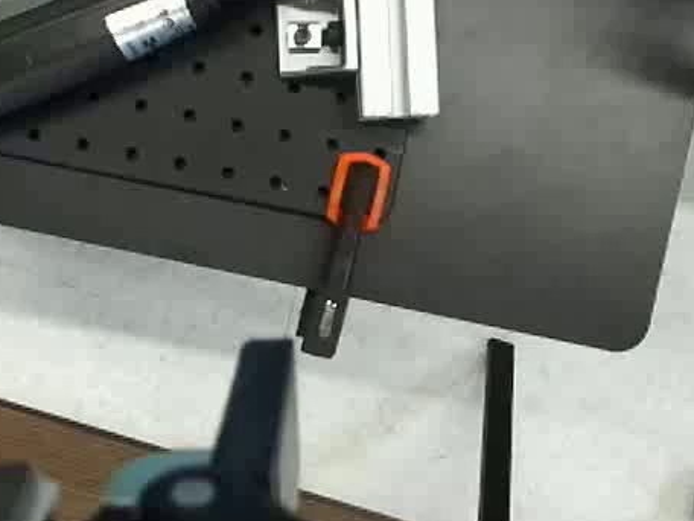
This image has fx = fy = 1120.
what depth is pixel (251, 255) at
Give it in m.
0.613 m.
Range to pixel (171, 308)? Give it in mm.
1385 mm.
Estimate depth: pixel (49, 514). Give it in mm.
113 mm.
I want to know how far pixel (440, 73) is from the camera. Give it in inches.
23.9 in.
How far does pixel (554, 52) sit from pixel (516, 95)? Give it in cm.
3.2 cm.
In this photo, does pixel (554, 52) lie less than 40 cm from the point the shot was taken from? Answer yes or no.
No.
